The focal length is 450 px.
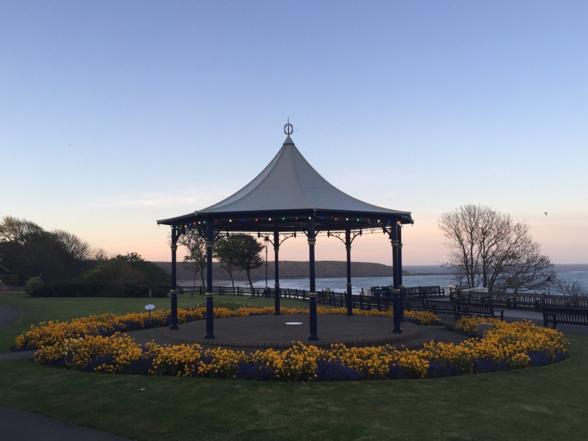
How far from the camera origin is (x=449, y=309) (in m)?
20.9

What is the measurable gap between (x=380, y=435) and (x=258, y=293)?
3628cm

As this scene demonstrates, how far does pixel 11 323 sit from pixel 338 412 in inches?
769

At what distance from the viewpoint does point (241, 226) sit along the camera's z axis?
65.3 feet

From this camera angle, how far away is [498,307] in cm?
2647

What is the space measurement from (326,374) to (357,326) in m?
6.21

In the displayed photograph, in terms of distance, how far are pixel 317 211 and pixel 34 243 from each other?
66.7 m

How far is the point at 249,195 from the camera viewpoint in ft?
50.5

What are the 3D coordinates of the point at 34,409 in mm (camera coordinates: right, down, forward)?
(-4593, 3341, 7848)

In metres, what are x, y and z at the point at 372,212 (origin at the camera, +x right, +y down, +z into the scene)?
(2.46, -0.25, 14.04)

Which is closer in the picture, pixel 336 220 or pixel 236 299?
pixel 336 220

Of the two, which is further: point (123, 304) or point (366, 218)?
point (123, 304)

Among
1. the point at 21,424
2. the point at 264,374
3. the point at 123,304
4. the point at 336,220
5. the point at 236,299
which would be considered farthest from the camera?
the point at 236,299

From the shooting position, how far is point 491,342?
12065 mm

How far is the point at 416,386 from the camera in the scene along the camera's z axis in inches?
359

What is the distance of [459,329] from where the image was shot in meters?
16.5

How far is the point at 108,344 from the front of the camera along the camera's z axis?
39.6ft

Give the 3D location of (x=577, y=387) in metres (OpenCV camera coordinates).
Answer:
(5.80, 3.43, 9.07)

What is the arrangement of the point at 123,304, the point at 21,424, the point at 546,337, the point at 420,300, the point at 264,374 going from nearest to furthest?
the point at 21,424 < the point at 264,374 < the point at 546,337 < the point at 420,300 < the point at 123,304

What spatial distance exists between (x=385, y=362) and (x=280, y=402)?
3169 millimetres

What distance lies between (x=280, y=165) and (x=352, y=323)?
652 centimetres

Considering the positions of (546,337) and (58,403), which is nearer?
(58,403)

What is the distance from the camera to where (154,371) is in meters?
10.4
